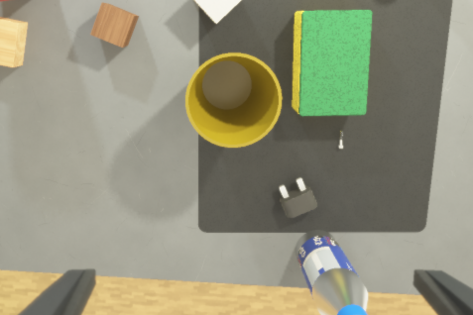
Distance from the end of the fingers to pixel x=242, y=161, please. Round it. about 40 cm
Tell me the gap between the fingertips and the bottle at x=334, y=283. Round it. about 37 cm
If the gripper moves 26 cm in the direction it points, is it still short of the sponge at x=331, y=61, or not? yes
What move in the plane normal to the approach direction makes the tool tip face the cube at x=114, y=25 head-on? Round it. 11 cm left; 7 cm up
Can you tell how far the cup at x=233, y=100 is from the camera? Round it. about 48 cm
